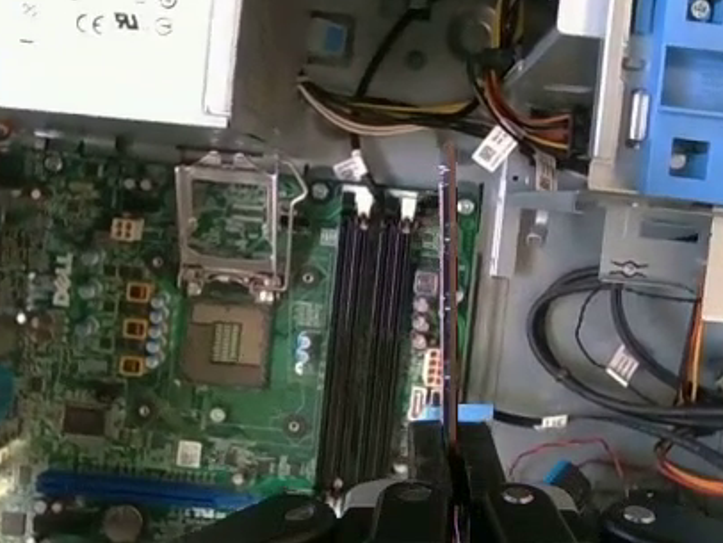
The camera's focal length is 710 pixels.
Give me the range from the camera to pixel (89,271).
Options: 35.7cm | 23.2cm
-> 35.7cm
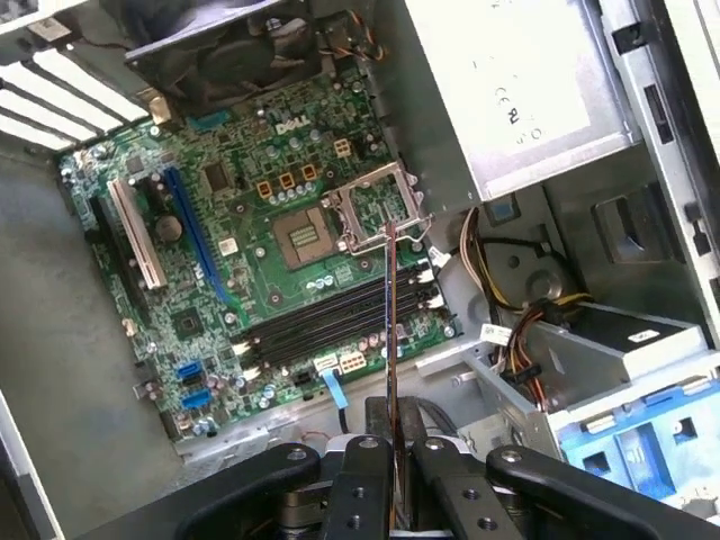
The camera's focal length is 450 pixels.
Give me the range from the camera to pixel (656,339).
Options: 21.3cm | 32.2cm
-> 21.3cm
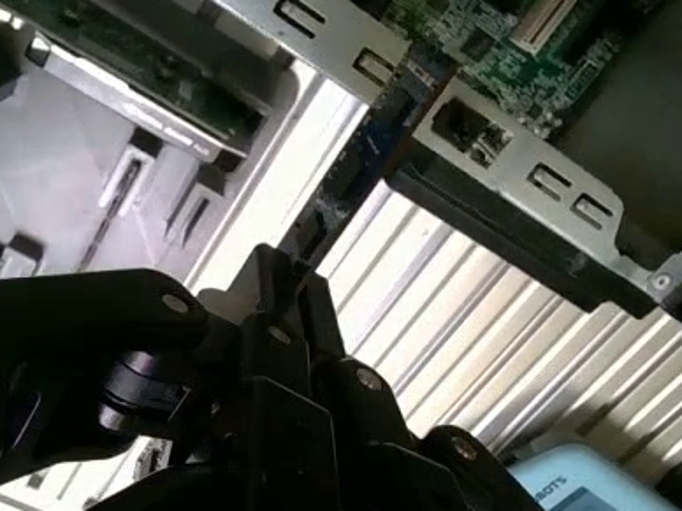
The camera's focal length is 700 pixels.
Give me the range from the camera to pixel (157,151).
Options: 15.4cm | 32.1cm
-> 32.1cm
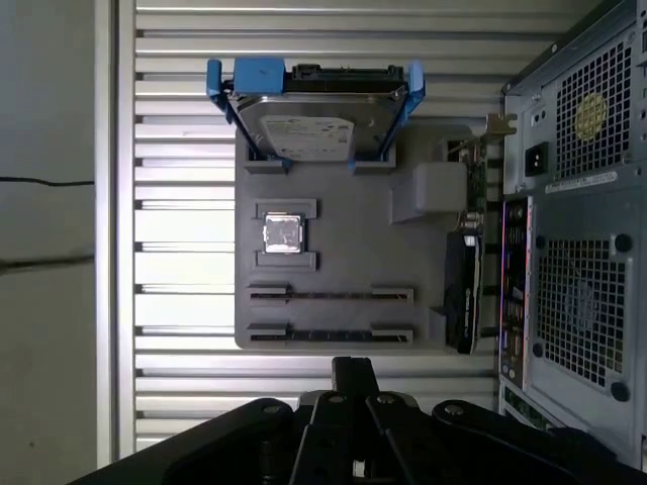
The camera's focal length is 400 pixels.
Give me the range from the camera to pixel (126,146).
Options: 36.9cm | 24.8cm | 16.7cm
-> 36.9cm
